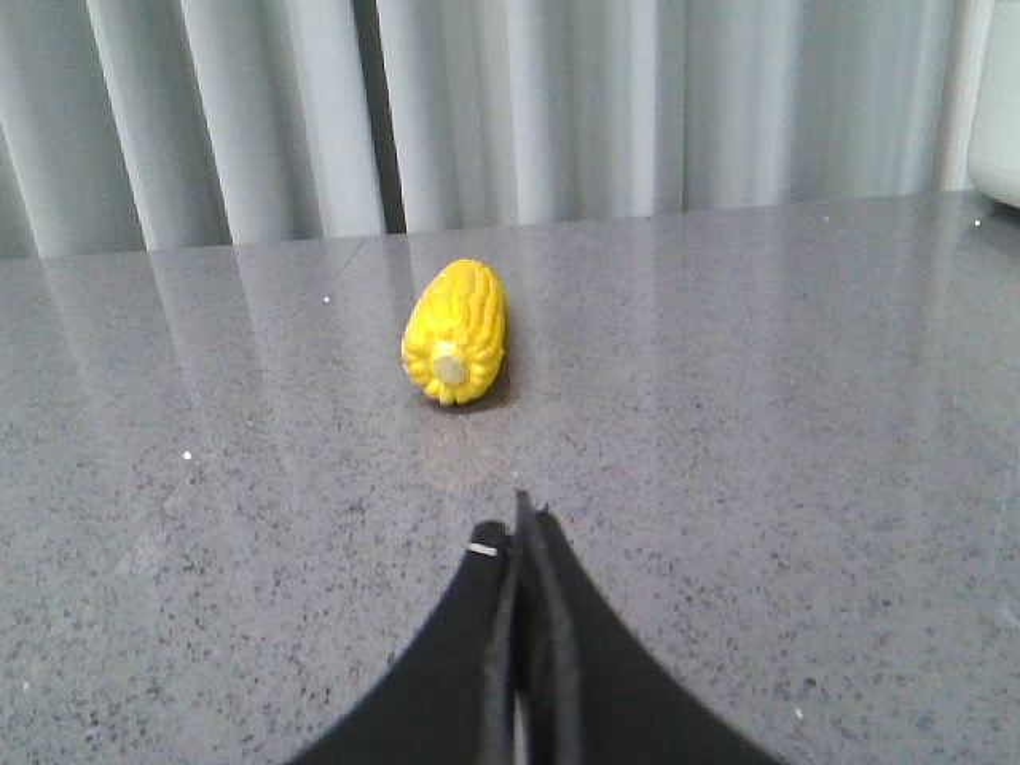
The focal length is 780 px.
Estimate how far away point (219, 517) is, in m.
0.319
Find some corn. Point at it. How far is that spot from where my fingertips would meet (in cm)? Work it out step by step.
Where the fingertips would meet: at (525, 579), depth ≈ 11.7 cm
Corn: at (451, 346), depth ≈ 37.6 cm
Ahead = object depth - fingertip depth = 37.6 - 11.7 = 25.9 cm
Right of the fingertips ≈ -2.8 cm
Down from the fingertips ≈ -4.0 cm
Total distance = √(ahead² + right² + down²) = √(25.9² + (-2.8)² + (-4.0)²) = 26.4 cm
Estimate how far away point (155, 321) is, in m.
0.565
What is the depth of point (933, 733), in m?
0.200
